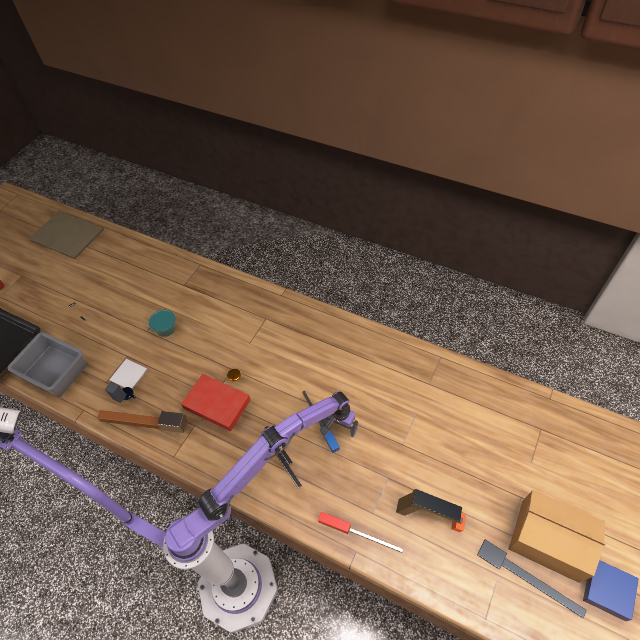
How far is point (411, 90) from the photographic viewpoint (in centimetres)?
245.1

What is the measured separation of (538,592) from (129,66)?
334.0 centimetres

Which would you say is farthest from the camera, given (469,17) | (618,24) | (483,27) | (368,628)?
(368,628)

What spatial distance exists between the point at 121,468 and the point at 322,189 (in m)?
2.126

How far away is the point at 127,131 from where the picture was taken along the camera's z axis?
4.104 metres

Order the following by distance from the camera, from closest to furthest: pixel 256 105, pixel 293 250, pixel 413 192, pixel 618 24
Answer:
pixel 618 24
pixel 256 105
pixel 413 192
pixel 293 250

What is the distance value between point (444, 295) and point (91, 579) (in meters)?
2.564

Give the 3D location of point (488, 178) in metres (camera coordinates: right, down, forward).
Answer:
(0.825, -0.693, 2.624)

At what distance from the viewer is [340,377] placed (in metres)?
2.182

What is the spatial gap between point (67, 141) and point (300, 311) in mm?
3413

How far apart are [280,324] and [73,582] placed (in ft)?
5.444

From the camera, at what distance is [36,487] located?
290.2 centimetres

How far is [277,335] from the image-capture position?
2.312 metres

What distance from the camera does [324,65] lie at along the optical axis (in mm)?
2562

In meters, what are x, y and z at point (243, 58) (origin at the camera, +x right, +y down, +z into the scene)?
(-0.393, -1.343, 2.751)

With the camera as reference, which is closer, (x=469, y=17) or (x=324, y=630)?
(x=469, y=17)

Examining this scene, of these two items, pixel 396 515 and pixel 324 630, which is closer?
pixel 396 515

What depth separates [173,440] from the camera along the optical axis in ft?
6.760

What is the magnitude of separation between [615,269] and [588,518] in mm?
1737

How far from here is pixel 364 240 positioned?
381.2cm

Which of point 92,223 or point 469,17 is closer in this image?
point 469,17

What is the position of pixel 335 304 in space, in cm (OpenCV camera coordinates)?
(10.1, -10.1, 350.5)

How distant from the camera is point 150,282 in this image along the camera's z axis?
2513mm
